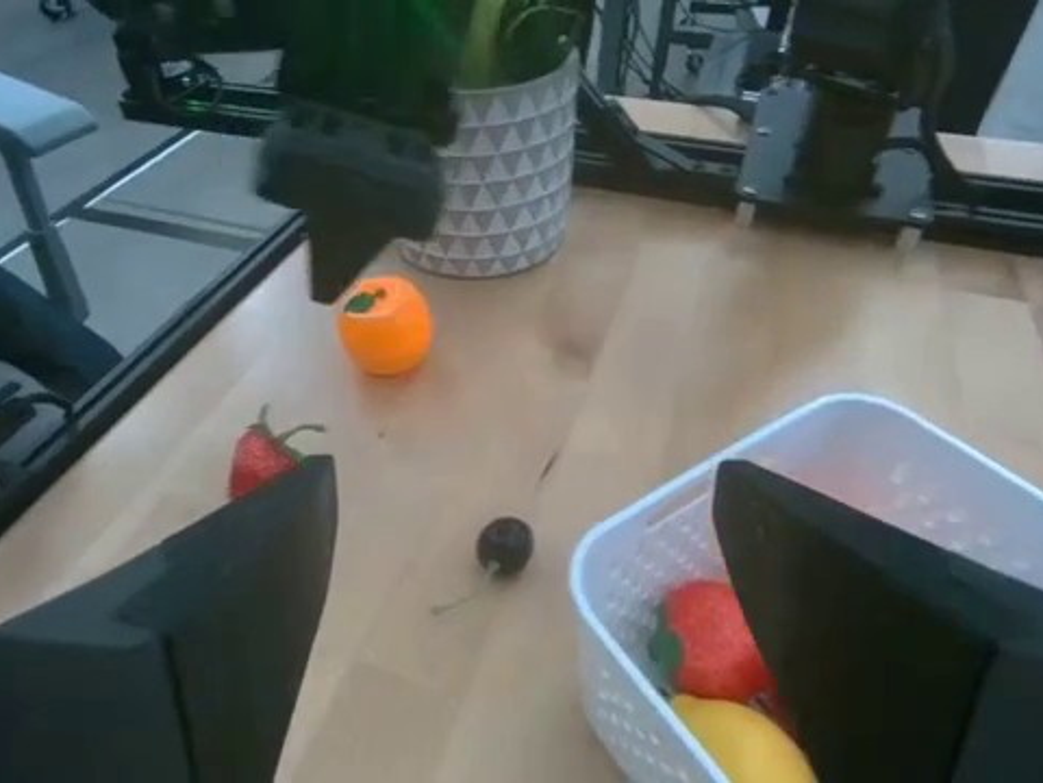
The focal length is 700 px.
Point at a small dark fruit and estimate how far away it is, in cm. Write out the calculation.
Position in the image: (505, 542)
Edge pixels: (491, 572), (519, 518)
Apparent size = √((519 − 491)² + (572 − 518)²) = 61 px
Actual size ≈ 2.6 cm
Distance = focal length × actual size ÷ apparent size = 700 × 2.6 ÷ 61 = 29.8 cm
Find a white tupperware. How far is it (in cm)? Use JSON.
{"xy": [939, 505], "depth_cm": 25.0}
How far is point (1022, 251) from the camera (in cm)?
47.1
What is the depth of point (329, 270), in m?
0.29
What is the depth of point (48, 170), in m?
2.73
